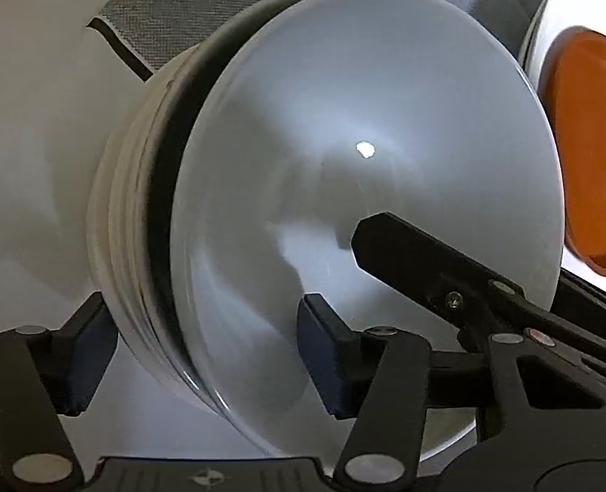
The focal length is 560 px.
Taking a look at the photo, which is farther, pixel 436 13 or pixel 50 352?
pixel 436 13

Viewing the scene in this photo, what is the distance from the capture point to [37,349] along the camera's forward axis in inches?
3.79

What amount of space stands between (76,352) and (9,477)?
0.149 ft

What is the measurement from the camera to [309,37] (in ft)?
0.45

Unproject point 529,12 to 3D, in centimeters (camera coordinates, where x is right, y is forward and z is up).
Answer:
(14.2, 30.1, 13.4)

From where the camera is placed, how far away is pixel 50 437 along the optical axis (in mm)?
66

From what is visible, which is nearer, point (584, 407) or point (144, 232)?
point (584, 407)

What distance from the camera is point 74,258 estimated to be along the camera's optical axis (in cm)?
17.8

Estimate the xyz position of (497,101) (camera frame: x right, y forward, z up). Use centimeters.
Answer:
(5.6, 15.0, 3.9)

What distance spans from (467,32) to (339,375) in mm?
91

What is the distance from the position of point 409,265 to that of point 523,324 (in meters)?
0.04

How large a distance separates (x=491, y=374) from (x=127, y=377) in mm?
134

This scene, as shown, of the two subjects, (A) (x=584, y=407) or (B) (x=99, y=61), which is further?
(B) (x=99, y=61)

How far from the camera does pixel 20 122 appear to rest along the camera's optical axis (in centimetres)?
16.7

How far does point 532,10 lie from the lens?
0.994 feet

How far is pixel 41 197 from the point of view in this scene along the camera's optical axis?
0.564 ft

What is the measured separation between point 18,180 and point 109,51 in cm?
5.6

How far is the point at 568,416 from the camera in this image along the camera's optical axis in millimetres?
73

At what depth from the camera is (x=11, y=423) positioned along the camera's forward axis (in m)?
0.07

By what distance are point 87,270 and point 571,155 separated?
268 mm

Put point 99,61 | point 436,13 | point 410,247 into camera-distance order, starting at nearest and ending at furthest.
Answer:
point 436,13, point 410,247, point 99,61

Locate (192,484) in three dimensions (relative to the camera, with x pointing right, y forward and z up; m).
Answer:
(-0.012, 0.061, -0.028)

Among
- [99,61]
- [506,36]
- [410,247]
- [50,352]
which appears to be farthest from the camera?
[506,36]
